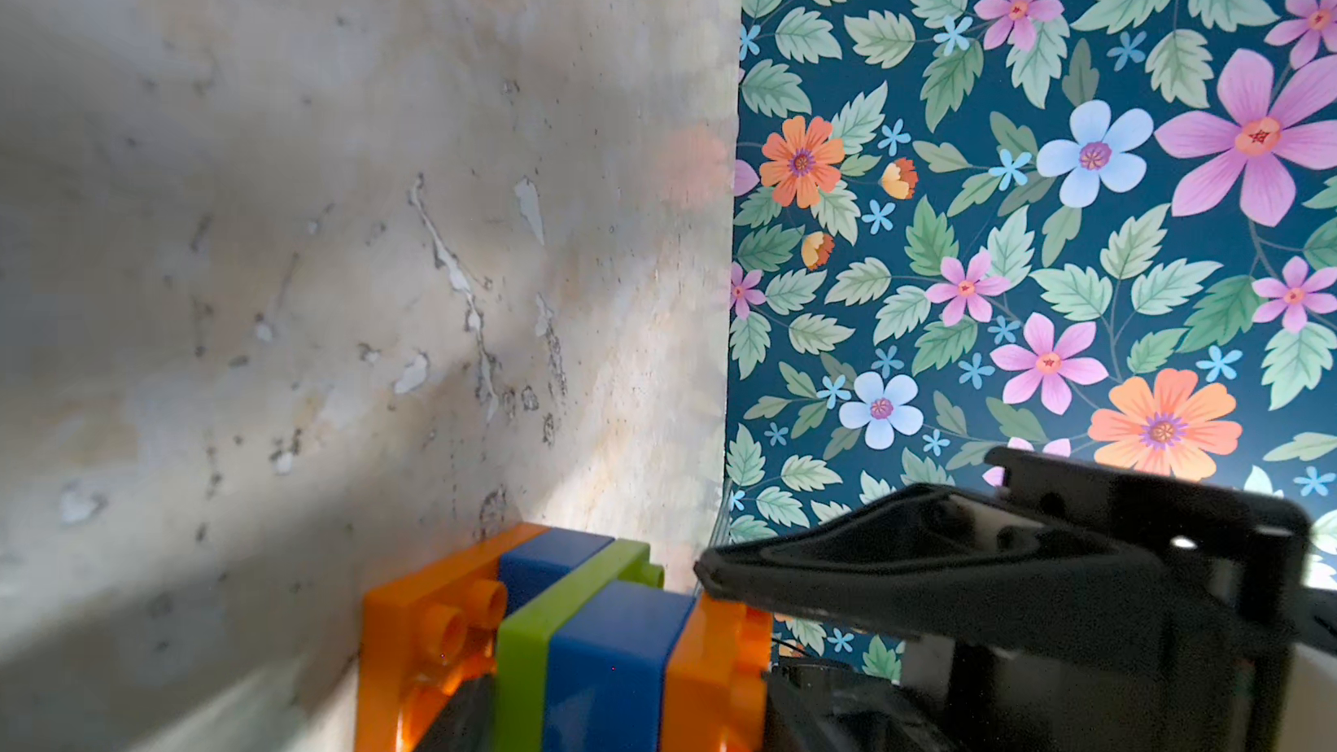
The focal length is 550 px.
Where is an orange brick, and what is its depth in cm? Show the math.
Location: (714, 694)
Endpoints: (660, 735), (761, 742)
Size in the image = √((761 - 660)² + (742 - 735)²) = 101 px
Real size ≈ 1.6 cm
Depth = focal length · real size / size in the image = 550 · 1.6 / 101 = 8.7 cm
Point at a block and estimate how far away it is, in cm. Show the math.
Location: (610, 647)
Endpoints: (544, 710), (659, 730)
Size in the image = √((659 - 544)² + (730 - 710)²) = 117 px
Real size ≈ 1.8 cm
Depth = focal length · real size / size in the image = 550 · 1.8 / 117 = 8.5 cm
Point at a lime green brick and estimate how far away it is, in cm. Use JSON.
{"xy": [621, 562], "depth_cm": 12.7}
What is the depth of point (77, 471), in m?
0.06
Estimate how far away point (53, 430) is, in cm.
5.8
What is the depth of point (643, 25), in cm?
24.3
